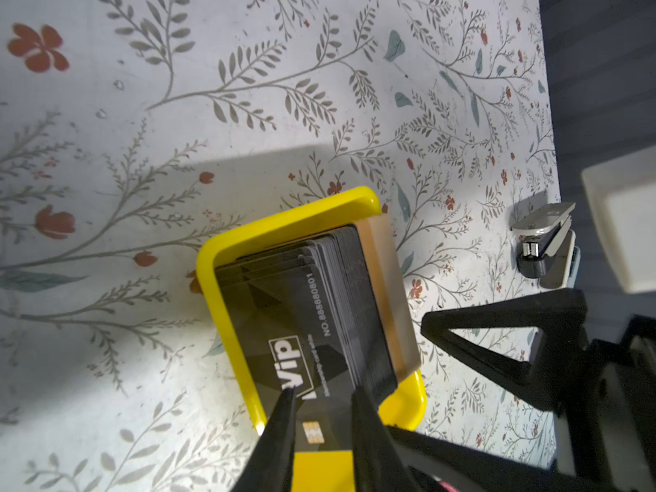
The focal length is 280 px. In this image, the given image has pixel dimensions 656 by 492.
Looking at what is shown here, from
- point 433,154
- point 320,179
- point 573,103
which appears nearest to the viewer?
point 320,179

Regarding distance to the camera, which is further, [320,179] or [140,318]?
[320,179]

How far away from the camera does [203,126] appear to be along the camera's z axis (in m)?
0.13

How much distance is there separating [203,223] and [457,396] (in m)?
0.26

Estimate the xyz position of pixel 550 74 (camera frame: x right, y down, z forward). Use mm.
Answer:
(376, -272, 477)

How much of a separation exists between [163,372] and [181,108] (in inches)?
4.41

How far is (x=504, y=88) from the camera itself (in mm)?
346

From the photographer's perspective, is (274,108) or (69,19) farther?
(274,108)

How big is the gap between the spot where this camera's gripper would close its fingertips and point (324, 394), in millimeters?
17

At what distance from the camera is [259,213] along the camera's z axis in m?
0.15

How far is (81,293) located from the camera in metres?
0.10

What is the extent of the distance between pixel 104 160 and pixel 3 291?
54 millimetres

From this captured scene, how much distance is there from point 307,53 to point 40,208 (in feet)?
0.50

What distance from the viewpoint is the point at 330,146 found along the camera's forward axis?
179 millimetres

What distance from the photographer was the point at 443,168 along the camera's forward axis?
25.7cm

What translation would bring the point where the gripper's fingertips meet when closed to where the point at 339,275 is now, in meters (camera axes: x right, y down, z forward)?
(0.007, -0.040, 0.014)

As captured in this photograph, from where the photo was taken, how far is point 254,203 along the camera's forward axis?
147 millimetres

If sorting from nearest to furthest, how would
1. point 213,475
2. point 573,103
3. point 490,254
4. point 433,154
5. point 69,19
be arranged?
1. point 69,19
2. point 213,475
3. point 433,154
4. point 490,254
5. point 573,103

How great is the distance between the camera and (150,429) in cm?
11.5

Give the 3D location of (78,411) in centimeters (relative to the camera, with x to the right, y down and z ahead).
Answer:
(-9.5, 5.9, 10.2)

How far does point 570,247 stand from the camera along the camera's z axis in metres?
0.39

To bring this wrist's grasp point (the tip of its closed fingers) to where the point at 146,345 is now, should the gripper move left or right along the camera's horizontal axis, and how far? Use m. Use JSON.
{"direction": "left", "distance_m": 0.075}

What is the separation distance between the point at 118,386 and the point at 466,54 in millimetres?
379

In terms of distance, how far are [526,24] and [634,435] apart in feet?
1.65

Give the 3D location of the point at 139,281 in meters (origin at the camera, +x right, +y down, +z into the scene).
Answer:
(-0.080, 0.014, 0.115)

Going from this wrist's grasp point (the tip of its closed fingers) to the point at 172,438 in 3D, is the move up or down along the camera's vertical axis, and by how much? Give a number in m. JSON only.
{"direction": "down", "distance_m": 0.029}
